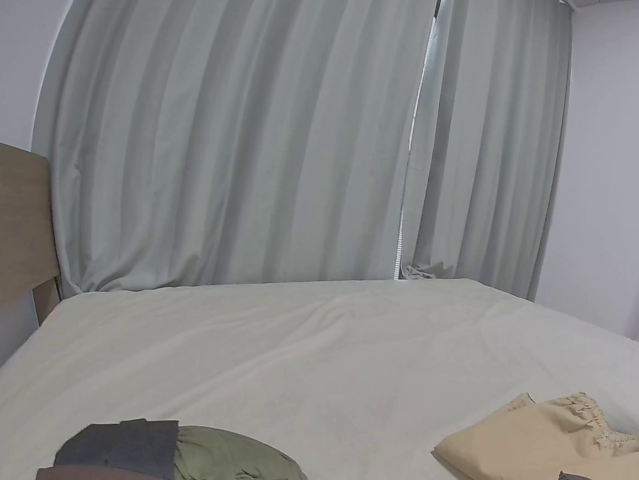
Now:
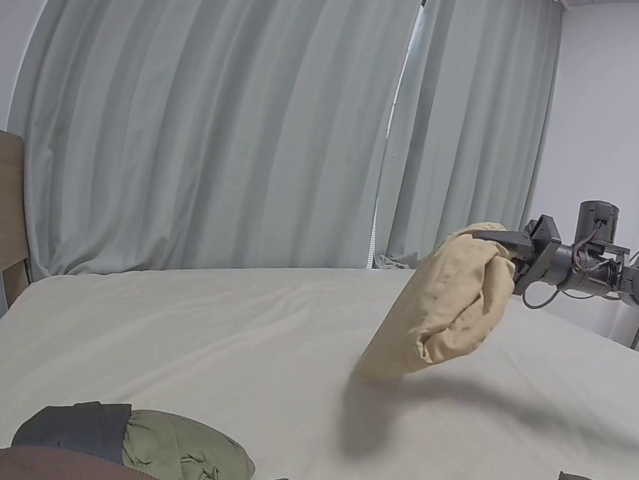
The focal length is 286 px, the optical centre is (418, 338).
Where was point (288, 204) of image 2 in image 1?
[316, 218]
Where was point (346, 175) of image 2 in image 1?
[372, 188]
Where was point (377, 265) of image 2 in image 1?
[404, 276]
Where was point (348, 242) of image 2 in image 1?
[375, 254]
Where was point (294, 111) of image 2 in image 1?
[318, 127]
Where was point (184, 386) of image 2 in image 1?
[229, 402]
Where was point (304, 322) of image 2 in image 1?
[341, 335]
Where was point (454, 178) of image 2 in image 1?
[476, 186]
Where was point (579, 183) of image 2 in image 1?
[600, 185]
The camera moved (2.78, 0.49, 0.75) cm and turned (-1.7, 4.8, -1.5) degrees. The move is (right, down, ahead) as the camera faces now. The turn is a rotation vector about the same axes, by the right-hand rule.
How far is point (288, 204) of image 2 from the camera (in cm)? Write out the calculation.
Match in image 1: (316, 218)
Lens distortion: too large to triangulate
Depth ~ 103.7 cm
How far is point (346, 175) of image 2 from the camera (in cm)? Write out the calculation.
Match in image 1: (372, 188)
Lens distortion: too large to triangulate
Depth ~ 114.0 cm
